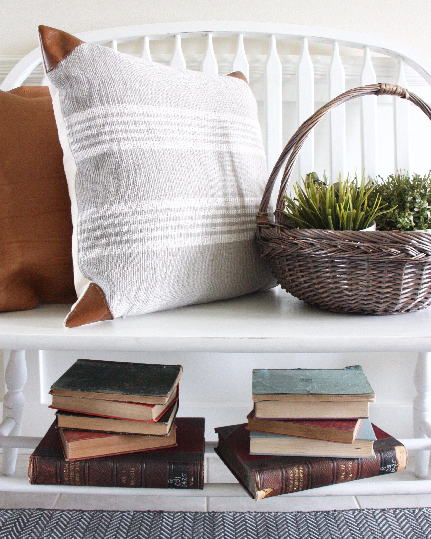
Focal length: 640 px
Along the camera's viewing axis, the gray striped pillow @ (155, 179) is 89 cm out.
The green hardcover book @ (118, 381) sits 98 cm from the camera.
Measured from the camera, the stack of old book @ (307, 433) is 95 cm away.
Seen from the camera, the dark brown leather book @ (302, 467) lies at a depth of 93 cm.
